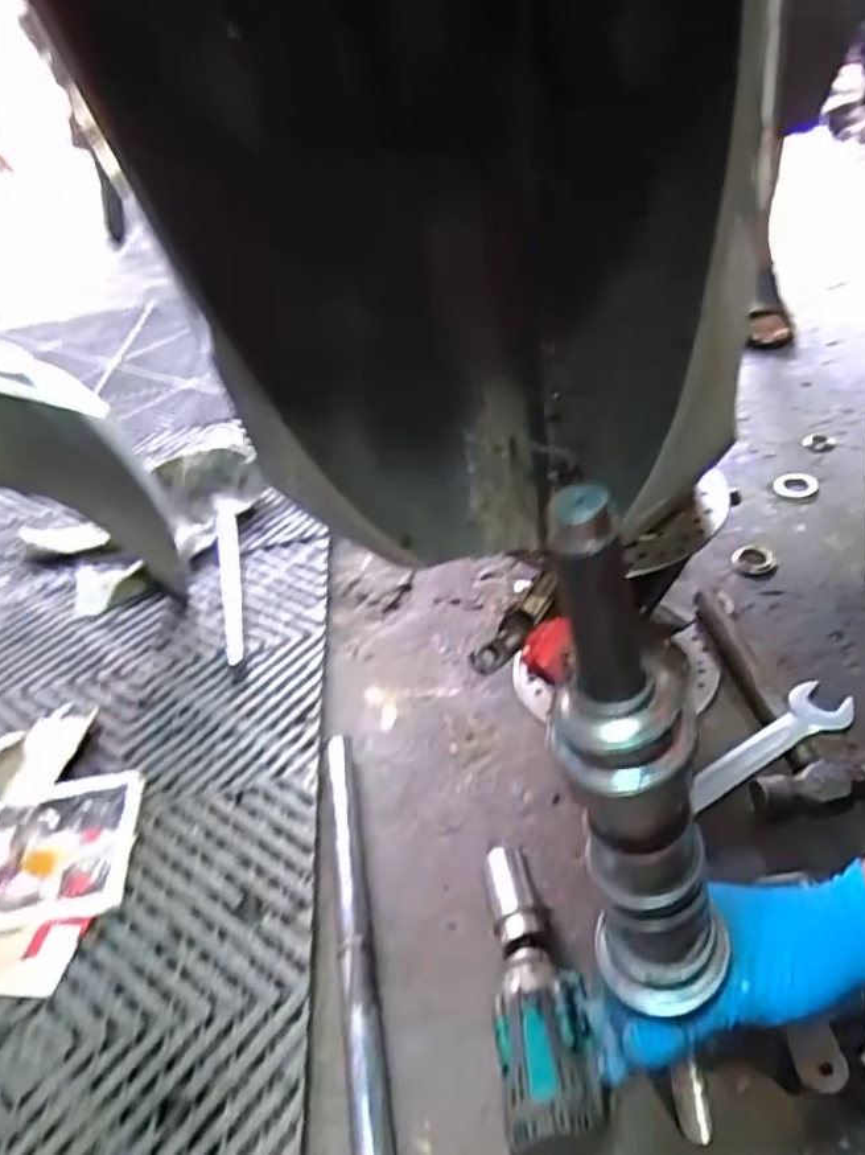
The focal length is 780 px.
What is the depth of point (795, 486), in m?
1.06
